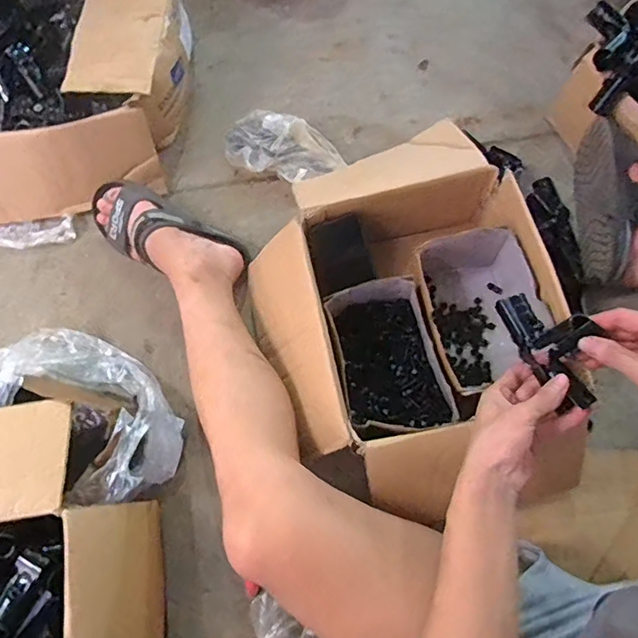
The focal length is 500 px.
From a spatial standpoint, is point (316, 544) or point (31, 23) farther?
point (31, 23)

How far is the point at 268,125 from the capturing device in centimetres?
81.7

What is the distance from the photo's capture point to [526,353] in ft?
1.73

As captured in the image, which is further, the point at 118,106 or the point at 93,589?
the point at 118,106

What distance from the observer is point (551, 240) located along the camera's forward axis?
2.481ft

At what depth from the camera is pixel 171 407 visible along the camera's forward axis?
714 millimetres

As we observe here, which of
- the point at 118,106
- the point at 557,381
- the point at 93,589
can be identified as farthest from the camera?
the point at 118,106

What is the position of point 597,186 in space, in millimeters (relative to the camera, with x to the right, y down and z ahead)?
(406, -193, 735)

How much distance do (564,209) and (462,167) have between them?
0.23 meters

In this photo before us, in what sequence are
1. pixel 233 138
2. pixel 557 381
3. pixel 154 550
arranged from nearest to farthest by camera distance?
pixel 557 381, pixel 154 550, pixel 233 138

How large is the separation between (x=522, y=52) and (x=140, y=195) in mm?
732

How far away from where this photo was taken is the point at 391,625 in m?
0.48

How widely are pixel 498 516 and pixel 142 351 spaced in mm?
551

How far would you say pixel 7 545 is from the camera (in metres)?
0.57

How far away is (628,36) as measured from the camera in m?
0.71

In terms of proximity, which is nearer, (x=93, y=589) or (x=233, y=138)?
(x=93, y=589)

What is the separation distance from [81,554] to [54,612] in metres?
0.06

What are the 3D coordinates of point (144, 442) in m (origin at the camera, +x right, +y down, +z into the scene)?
(-0.232, 0.165, 0.671)

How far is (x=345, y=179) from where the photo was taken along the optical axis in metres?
0.73

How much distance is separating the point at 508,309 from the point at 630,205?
1.074 feet

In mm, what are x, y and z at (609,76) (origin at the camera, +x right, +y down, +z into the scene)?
(417, -348, 722)

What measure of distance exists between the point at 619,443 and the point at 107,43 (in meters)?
0.96

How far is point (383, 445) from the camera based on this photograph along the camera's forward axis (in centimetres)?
56.6
